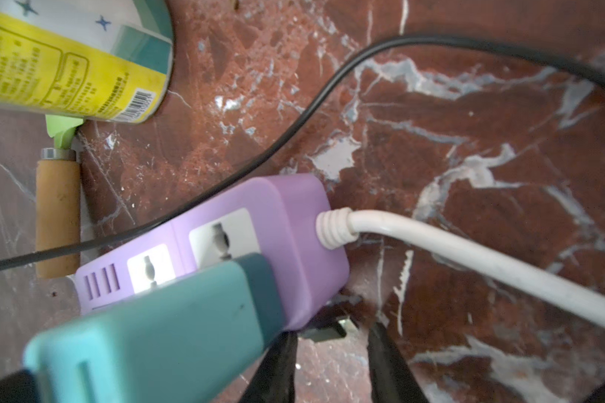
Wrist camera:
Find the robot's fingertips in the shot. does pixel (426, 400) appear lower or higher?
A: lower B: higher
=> A
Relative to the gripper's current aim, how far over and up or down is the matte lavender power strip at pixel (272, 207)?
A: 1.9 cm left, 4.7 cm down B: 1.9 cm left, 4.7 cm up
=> B
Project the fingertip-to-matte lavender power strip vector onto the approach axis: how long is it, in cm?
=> 0.7 cm
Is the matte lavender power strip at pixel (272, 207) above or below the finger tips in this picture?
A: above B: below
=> A
